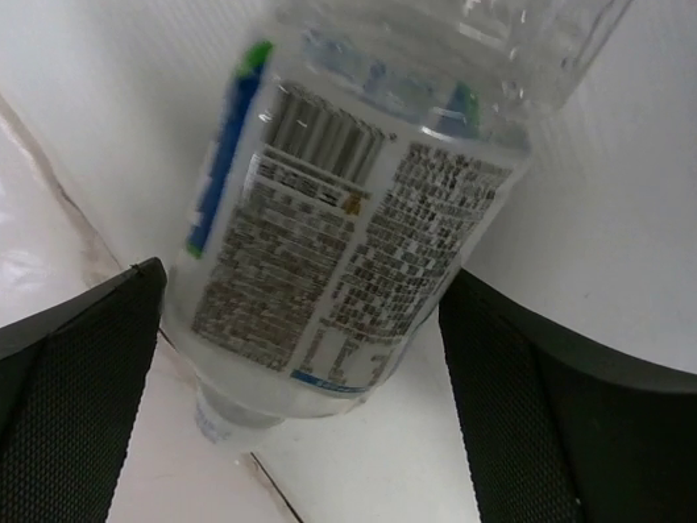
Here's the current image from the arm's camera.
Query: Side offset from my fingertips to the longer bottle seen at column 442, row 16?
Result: 3.8 centimeters to the right, approximately.
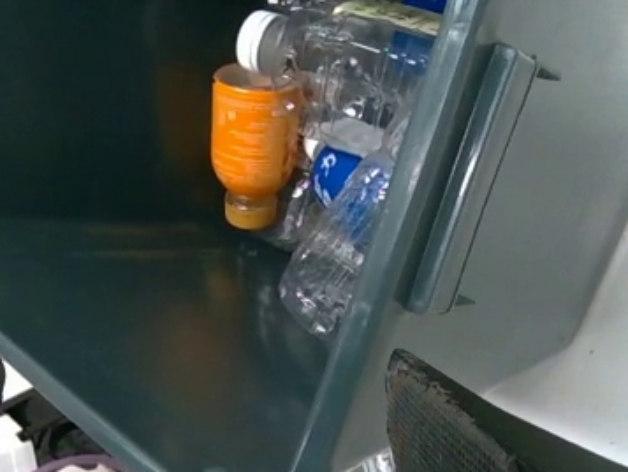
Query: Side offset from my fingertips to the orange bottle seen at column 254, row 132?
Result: 2.6 centimeters to the right, approximately.
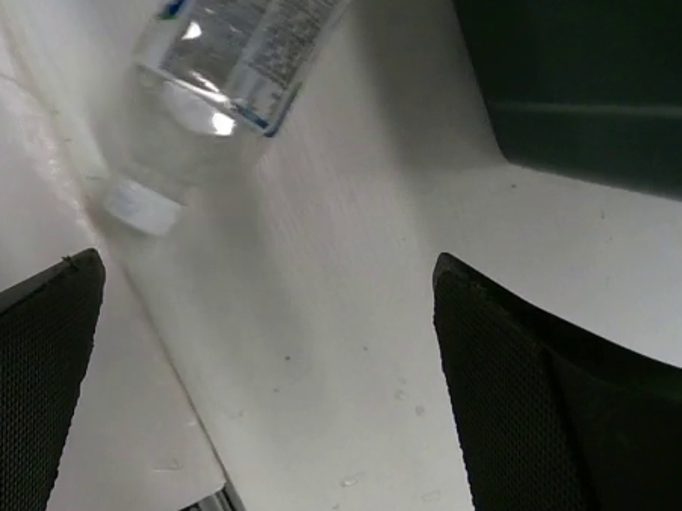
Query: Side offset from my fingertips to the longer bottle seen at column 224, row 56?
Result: 1.8 centimeters to the left, approximately.
